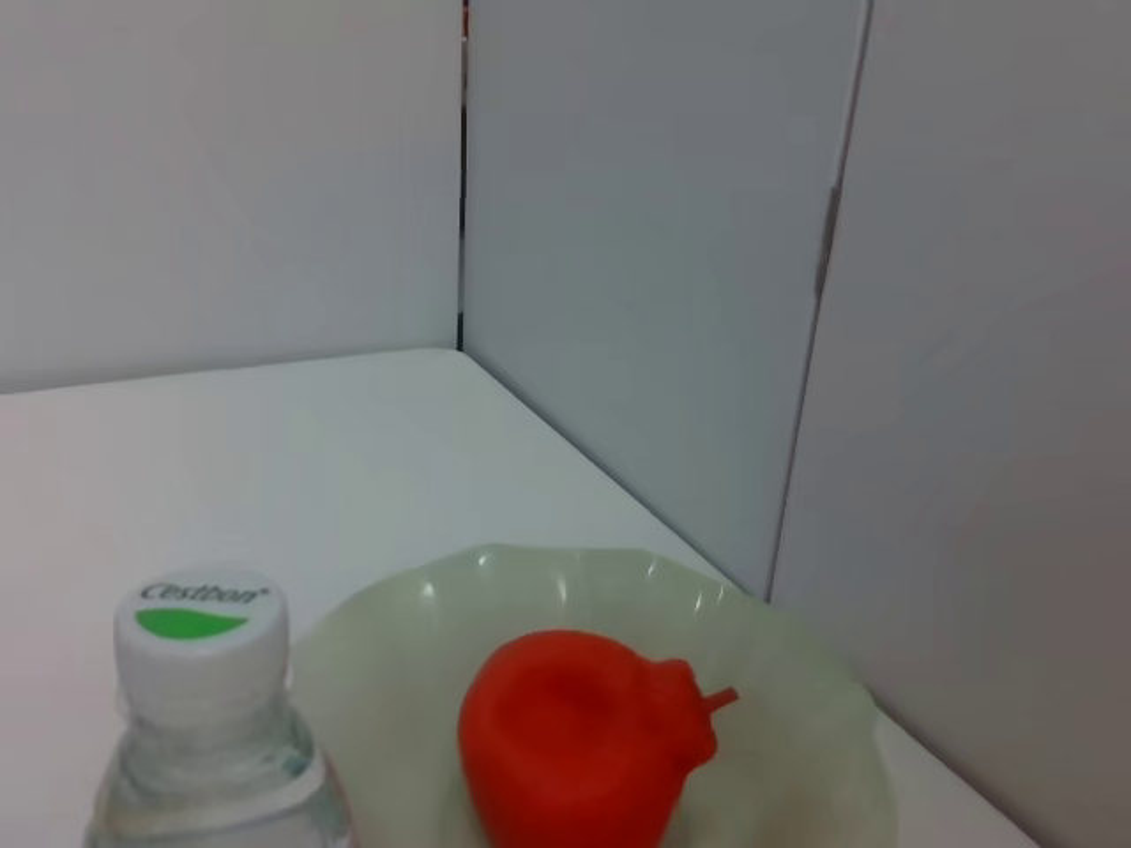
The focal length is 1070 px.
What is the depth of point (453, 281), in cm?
83.2
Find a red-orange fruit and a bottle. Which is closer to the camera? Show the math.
Red-orange fruit: at (585, 734), depth: about 37.0 cm
Bottle: at (204, 709), depth: about 20.2 cm
Compare the depths: 20.2 < 37.0
Closer to the camera: bottle
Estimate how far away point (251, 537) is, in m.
0.570
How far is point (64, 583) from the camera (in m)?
0.520
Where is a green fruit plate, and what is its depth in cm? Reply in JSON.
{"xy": [789, 665], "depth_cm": 41.9}
